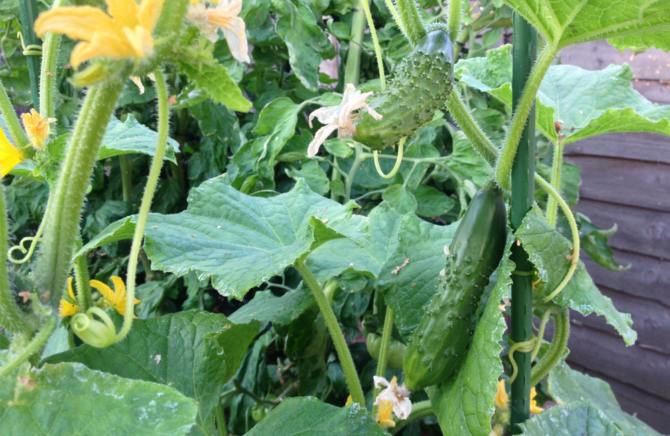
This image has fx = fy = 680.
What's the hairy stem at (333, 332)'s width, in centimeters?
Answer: Around 0.7 centimeters
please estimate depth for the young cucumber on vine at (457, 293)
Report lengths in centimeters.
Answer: Around 37.5 centimeters
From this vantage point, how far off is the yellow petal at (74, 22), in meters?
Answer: Around 0.239 meters
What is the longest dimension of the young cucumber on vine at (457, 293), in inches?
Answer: Around 4.7 inches
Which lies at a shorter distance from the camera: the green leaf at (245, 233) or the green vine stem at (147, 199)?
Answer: The green vine stem
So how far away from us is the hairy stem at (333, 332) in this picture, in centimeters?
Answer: Around 46.2 centimeters
